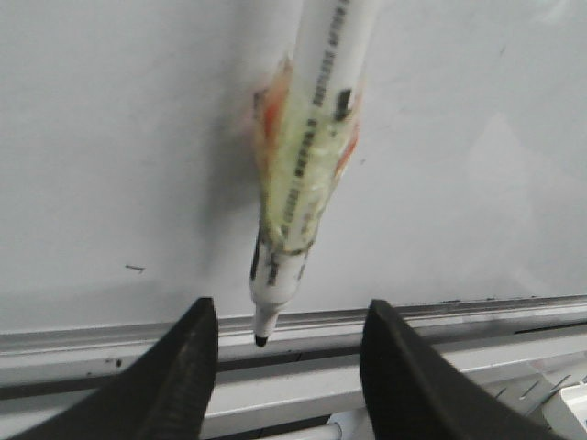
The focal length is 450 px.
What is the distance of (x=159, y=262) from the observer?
136mm

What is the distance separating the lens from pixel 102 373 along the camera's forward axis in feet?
0.493

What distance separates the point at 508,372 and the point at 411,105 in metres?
0.233

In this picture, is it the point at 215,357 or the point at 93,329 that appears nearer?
the point at 215,357

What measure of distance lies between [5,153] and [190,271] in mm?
62

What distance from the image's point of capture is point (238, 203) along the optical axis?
0.437 ft

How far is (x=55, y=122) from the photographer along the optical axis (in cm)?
10.1

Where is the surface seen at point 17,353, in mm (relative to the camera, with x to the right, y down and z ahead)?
(-82, 45, 136)

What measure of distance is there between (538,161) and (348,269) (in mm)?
83

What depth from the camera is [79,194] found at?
0.372 feet

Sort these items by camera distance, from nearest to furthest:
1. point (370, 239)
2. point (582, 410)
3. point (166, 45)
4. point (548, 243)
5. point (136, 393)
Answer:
point (136, 393), point (166, 45), point (370, 239), point (548, 243), point (582, 410)

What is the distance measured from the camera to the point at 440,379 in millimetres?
78

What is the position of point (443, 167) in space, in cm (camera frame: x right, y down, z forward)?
(5.1, -1.2, 15.6)

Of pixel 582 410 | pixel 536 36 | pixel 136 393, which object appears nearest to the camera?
pixel 136 393

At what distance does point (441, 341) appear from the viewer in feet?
0.774

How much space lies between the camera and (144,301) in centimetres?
14.4

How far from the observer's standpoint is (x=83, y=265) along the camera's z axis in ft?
0.416

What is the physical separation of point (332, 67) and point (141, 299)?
9.6cm

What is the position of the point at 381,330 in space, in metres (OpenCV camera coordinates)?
(0.018, 0.027, 0.096)

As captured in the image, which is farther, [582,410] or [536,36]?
[582,410]

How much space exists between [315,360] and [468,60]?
0.474 ft

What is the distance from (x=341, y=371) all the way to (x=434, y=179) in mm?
118

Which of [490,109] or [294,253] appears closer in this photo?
[294,253]
